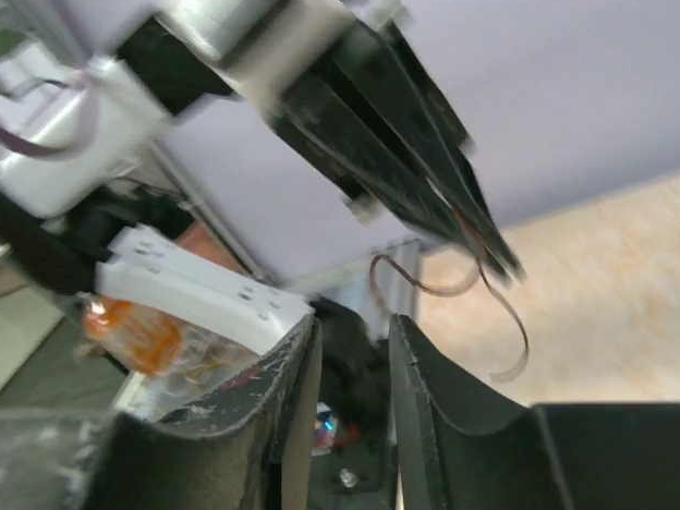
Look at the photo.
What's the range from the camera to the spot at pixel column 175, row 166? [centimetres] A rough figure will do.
The spot at pixel column 175, row 166 has a depth from the camera of 76 centimetres.
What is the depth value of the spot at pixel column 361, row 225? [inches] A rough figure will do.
The range from the camera to the spot at pixel column 361, row 225 is 31 inches.
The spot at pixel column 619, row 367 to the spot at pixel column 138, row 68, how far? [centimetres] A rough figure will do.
The actual distance between the spot at pixel column 619, row 367 and the spot at pixel column 138, row 68 is close to 47 centimetres.
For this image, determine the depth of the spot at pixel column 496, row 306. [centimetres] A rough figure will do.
Along the camera's viewing axis, the spot at pixel column 496, row 306 is 57 centimetres out.
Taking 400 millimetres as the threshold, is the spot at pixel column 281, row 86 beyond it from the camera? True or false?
false
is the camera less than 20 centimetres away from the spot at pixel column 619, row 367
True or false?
false
